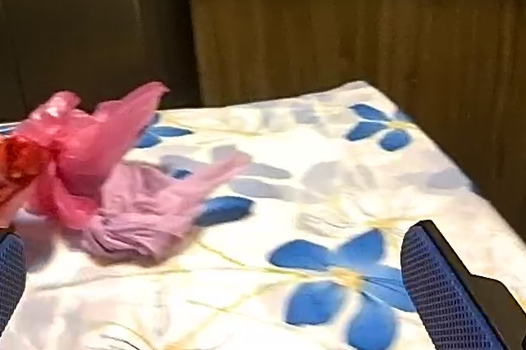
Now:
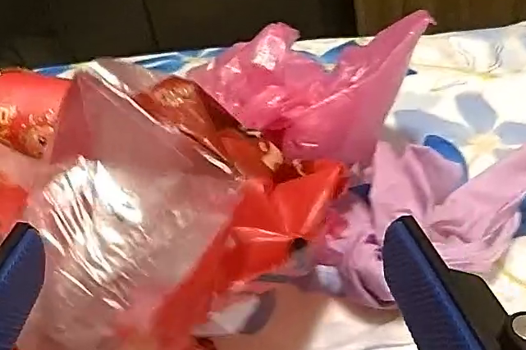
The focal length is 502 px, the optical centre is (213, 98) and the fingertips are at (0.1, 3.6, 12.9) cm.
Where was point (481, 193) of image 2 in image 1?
[178, 191]
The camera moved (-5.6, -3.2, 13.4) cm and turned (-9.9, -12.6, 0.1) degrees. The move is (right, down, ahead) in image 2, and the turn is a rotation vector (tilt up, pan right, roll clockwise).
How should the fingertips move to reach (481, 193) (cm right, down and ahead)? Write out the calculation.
Match in image 1: (178, 191)
Lens distortion: too large to triangulate
Depth by eye ~ 16.7 cm
Right of the camera ~ 10.1 cm
Down from the camera ~ 3.6 cm
From the fingertips = (right, down, depth) - fingertips = (10.1, 3.6, 16.7) - (0.1, 3.6, 12.9) = (10.0, 0.0, 3.8) cm
If I closed now, would that point be between the fingertips? no
